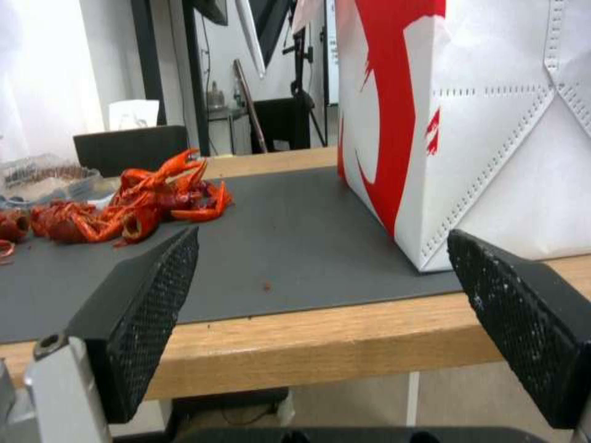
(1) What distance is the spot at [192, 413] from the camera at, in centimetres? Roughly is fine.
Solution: ~116 cm
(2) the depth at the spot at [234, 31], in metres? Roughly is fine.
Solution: ~2.52 m
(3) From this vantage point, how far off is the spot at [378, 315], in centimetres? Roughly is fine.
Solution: ~19 cm
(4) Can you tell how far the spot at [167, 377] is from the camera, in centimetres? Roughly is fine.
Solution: ~18 cm
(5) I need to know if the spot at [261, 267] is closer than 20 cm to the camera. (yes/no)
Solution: no
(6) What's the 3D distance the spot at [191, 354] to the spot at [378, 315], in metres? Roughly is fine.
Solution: ~0.12 m
